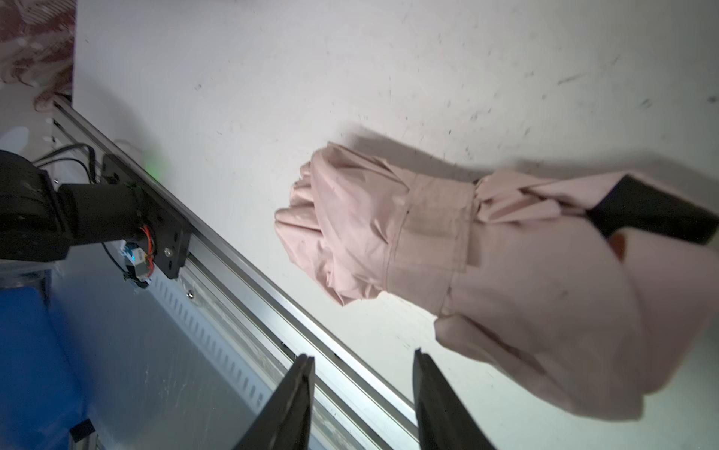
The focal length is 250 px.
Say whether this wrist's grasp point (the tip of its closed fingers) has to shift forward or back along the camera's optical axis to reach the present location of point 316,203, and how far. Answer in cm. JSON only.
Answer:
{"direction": "forward", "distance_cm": 3.8}

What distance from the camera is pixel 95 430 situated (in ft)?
1.40

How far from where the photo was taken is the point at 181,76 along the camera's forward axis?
266 mm

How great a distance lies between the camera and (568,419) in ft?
0.46

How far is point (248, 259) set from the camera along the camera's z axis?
9.61 inches

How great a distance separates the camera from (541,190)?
0.11m

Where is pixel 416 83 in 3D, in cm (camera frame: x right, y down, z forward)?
(3.5, -8.2, 15.9)

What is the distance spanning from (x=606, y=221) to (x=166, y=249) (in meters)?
0.36

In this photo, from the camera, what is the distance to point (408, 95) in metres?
0.16

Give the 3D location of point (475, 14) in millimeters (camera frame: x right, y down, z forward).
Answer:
(65, -109, 142)

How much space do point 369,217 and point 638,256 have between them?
97 millimetres

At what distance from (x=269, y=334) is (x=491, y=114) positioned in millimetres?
245

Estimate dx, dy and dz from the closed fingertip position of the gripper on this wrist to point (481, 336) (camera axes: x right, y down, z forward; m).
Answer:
(0.051, -0.005, 0.012)

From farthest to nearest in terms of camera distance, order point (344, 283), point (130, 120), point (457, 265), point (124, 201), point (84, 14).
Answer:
point (84, 14) → point (130, 120) → point (124, 201) → point (344, 283) → point (457, 265)

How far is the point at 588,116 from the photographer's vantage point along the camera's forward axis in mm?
124

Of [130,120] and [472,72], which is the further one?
[130,120]

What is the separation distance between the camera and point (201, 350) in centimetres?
28.4

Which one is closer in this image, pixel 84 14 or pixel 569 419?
pixel 569 419

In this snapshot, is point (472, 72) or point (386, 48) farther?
point (386, 48)

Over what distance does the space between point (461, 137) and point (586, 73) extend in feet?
0.20

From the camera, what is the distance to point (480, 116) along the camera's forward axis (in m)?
0.14

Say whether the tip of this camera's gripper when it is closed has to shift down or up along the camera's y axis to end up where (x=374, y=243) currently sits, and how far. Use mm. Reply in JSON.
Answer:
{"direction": "up", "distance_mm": 42}

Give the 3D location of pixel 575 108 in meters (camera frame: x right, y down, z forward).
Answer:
(0.107, -0.053, 0.126)

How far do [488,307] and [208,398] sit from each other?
0.32 metres

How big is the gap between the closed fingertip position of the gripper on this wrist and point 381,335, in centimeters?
9.6

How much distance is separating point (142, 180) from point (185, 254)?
11.2 cm

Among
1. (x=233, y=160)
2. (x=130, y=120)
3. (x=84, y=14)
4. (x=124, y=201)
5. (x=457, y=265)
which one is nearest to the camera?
(x=457, y=265)
